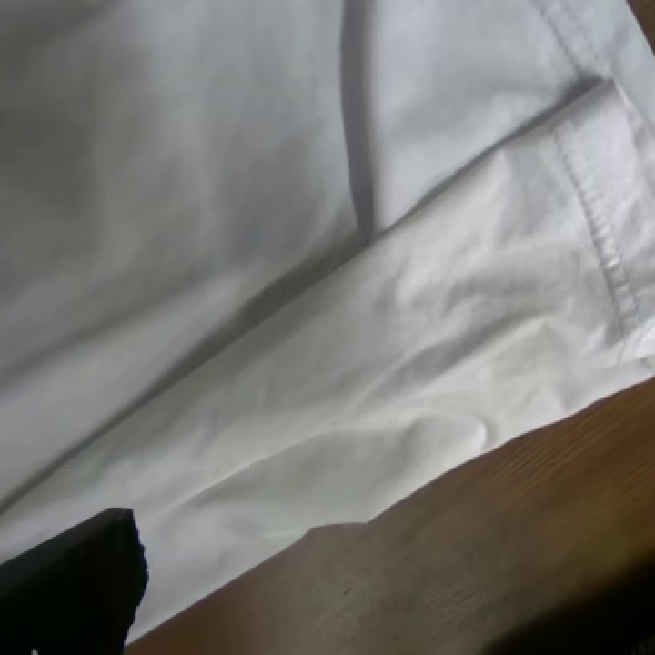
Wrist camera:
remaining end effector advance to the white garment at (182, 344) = 0.14 metres
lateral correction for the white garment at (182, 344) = left
